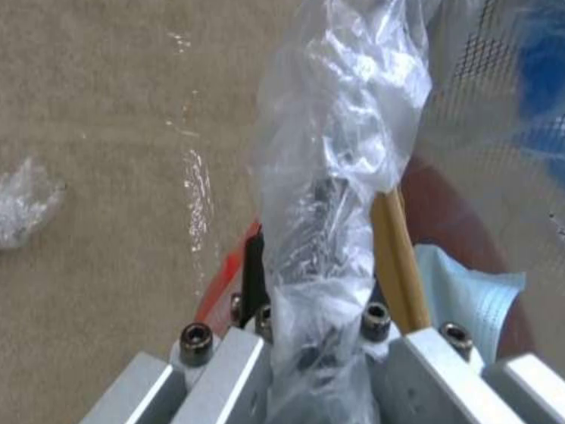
1. Find which of the spot at pixel (519,268) and the spot at pixel (145,208) lies farther from the camera.
the spot at pixel (145,208)
2. Guess how far the spot at pixel (114,330) is from the lens. Roughly is fine.
43 cm
3. Camera-wise, the spot at pixel (113,30) or the spot at pixel (87,247), which is closer?
the spot at pixel (87,247)
